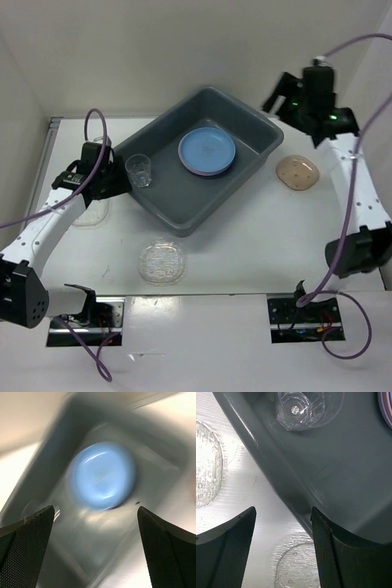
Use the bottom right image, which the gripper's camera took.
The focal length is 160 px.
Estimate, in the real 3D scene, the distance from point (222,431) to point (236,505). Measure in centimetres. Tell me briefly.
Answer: In the real scene, point (222,431) and point (236,505) are separated by 12.5 cm, point to point.
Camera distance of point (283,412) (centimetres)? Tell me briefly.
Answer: From the lens, point (283,412) is about 25.9 cm away.
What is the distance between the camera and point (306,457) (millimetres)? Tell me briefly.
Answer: The distance from the camera to point (306,457) is 292 mm.
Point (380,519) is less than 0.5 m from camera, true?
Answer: Yes
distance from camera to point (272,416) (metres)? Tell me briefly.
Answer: The distance from the camera to point (272,416) is 0.264 m.
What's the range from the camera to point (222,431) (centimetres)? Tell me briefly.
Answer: The camera sees point (222,431) at a depth of 25.1 cm.
